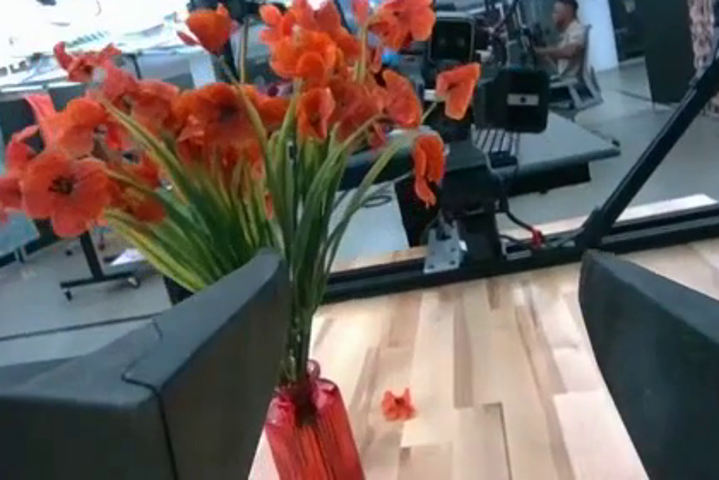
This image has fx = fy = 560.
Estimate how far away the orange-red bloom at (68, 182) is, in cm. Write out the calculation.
Physical span: about 3.0 cm
Endpoints: (45, 218), (85, 158)
Span in pixels = sqrt((85 - 45)^2 + (218 - 158)^2) = 72 px
Distance = focal length * physical span / span in pixels = 560 * 3.0 / 72 = 23.3 cm
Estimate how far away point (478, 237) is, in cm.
76.7
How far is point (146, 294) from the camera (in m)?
3.777
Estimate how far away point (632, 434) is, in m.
0.088
